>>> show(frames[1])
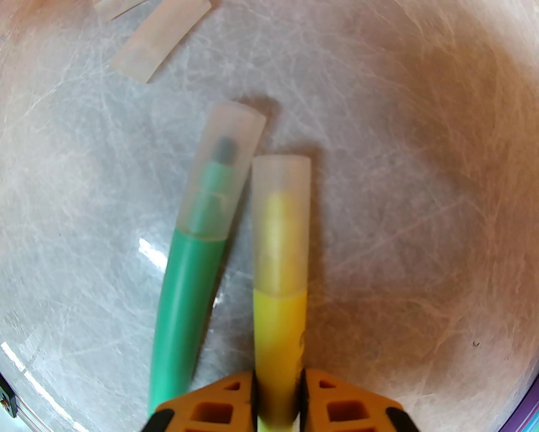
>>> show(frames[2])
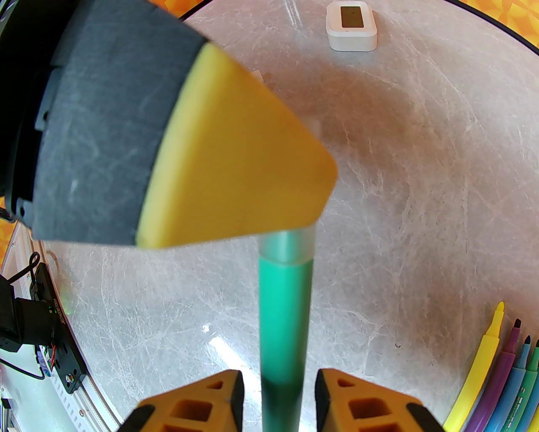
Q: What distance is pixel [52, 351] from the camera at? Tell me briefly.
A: Maybe 25.7 cm.
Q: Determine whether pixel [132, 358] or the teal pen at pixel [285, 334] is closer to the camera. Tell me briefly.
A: That's the teal pen at pixel [285, 334].
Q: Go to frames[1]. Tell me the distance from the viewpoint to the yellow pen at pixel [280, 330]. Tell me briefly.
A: Depth: 7.5 cm.
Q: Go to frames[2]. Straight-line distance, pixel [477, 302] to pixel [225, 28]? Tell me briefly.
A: 45.3 cm or so.
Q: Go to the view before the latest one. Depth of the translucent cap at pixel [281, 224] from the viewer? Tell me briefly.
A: The camera is 7.3 cm from the translucent cap at pixel [281, 224].
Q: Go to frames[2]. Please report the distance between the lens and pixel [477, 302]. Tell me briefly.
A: Looks like 15.9 cm.
